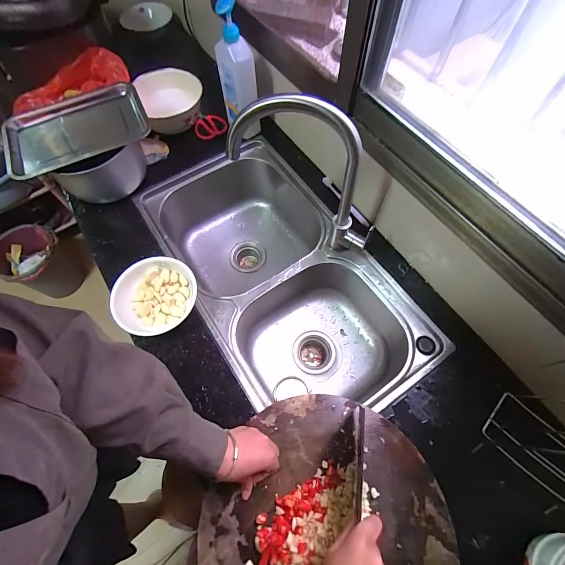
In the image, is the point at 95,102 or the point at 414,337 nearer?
the point at 414,337

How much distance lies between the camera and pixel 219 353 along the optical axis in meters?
0.627

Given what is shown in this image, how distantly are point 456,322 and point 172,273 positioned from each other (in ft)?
2.004

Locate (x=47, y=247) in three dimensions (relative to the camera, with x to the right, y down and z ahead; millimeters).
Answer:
(-1024, -153, 1347)

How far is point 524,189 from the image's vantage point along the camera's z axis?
1.982ft

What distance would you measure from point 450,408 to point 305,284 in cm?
42.6

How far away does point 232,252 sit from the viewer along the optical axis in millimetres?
952

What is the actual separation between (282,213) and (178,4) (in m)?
0.928

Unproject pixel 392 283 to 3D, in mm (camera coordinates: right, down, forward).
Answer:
(244, 2, 688)

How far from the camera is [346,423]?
0.526 m

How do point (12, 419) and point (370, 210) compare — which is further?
point (370, 210)

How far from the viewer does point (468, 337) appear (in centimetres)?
62.5

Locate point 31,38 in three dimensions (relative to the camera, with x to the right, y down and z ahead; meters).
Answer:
(-0.626, -0.609, 0.769)

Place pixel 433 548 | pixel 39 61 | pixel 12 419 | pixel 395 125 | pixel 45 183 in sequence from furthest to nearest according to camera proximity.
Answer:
1. pixel 45 183
2. pixel 39 61
3. pixel 395 125
4. pixel 433 548
5. pixel 12 419

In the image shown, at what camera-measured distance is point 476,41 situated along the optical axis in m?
0.656

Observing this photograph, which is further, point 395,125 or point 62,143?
point 62,143

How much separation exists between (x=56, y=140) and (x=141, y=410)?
0.695 m

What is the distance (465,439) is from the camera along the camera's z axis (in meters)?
0.539

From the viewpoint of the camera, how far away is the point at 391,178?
24.56 inches

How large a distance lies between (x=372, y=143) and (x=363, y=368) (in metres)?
0.518

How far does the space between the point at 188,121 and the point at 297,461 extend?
85.5 centimetres

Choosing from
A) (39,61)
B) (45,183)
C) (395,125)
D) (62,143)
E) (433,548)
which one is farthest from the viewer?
(45,183)

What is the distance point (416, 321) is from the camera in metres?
0.656
